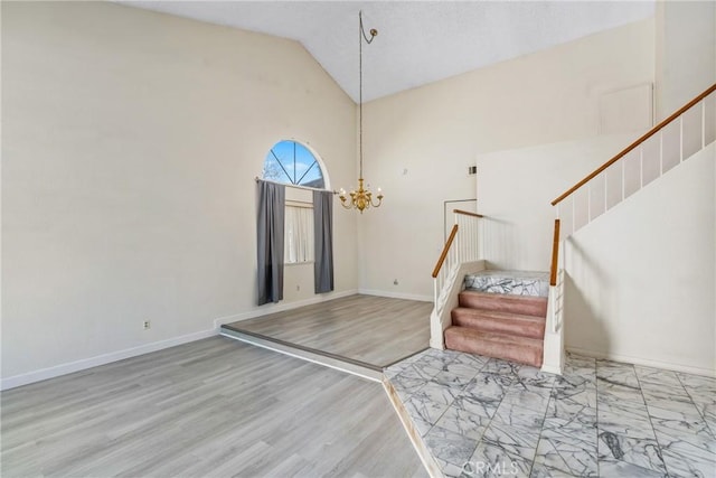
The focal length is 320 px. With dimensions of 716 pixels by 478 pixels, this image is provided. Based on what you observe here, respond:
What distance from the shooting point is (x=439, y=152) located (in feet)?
22.4

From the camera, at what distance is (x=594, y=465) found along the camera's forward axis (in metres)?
1.98

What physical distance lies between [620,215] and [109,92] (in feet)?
20.6

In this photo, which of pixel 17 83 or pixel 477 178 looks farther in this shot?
pixel 477 178

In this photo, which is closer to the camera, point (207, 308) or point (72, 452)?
point (72, 452)

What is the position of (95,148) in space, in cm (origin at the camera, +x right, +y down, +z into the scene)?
(-320, -111, 395)

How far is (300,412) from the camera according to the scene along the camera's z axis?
2.83 meters

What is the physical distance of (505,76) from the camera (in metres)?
6.01

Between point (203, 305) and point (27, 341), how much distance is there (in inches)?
75.1

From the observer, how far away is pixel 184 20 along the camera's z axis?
4.78 meters

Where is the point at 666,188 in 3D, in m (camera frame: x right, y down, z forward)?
(3.27, -0.53, 3.43)

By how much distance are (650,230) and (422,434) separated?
3.31 m

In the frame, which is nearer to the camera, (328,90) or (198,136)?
(198,136)

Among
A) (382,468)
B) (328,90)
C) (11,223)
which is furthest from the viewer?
(328,90)

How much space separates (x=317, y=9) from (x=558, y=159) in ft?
14.9

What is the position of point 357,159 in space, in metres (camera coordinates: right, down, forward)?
(-0.01, -1.99, 8.10)

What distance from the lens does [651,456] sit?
2061 millimetres

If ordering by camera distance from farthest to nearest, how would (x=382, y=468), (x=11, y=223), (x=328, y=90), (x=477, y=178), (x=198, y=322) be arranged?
(x=328, y=90) > (x=477, y=178) > (x=198, y=322) > (x=11, y=223) > (x=382, y=468)

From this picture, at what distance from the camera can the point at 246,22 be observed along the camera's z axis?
5234 mm

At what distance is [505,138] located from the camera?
600cm

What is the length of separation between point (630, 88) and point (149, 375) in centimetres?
763

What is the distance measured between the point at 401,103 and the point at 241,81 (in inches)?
139

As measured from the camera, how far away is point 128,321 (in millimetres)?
4195
